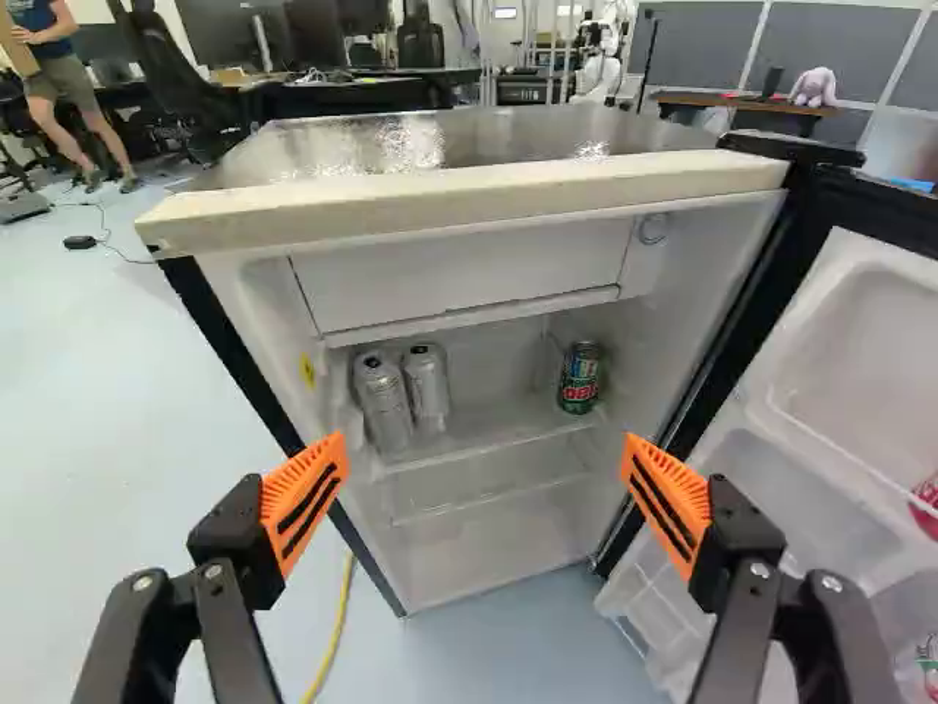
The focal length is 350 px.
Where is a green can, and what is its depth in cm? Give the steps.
Location: (582, 376)
Edge pixels: (560, 374), (600, 380)
Size in pixels = sqrt((600 - 560)^2 + (380 - 374)^2) = 40 px
True size ≈ 6.1 cm
Distance from the camera = focal length * true size / size in pixels = 350 * 6.1 / 40 = 53.4 cm
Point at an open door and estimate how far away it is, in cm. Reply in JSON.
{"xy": [865, 250], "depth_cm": 23.3}
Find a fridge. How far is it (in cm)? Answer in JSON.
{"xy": [469, 220], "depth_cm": 22.5}
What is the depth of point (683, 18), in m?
2.313
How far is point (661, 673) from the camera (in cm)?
57.7
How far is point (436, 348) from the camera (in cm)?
49.1
